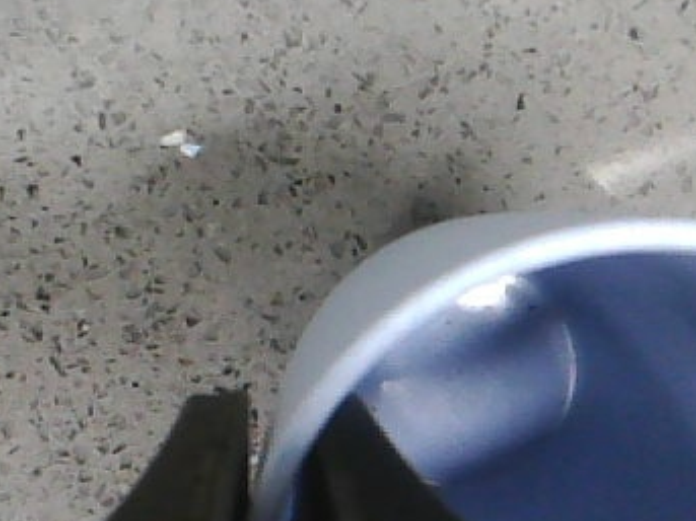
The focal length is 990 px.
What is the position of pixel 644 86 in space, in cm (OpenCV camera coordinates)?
(6.3, -3.7, 21.8)

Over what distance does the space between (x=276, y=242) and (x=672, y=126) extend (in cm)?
8.9

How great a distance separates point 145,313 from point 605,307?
0.286 ft

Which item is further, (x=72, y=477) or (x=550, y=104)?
(x=550, y=104)

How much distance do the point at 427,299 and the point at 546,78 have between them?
0.126 m

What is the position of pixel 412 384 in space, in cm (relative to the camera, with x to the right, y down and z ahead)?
(1.2, 2.4, 19.3)

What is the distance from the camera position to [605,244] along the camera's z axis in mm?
100

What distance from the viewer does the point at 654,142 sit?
0.218m

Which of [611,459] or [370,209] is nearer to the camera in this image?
[611,459]

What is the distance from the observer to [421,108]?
0.208 m

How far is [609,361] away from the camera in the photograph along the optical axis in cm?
18.0

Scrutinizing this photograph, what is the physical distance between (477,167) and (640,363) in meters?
0.058

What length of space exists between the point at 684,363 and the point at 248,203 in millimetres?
88

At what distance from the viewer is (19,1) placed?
194mm

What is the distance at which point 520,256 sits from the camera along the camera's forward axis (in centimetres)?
10.0

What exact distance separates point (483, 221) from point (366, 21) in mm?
85

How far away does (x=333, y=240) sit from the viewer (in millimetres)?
204

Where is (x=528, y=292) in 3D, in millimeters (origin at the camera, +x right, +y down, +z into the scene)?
(34, 6, 192)

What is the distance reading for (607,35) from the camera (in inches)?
8.55

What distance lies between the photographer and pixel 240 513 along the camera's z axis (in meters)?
0.101

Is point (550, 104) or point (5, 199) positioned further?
point (550, 104)
